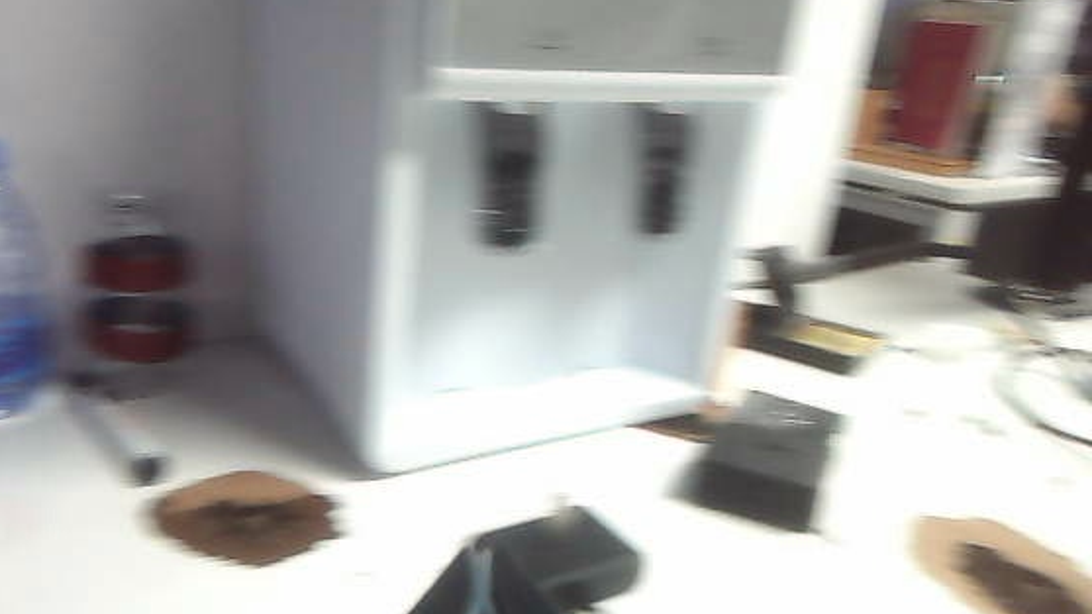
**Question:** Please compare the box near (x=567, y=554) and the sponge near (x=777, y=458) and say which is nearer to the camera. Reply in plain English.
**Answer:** Checking the box near (x=567, y=554) against the sponge near (x=777, y=458), the one with less depth is the box.

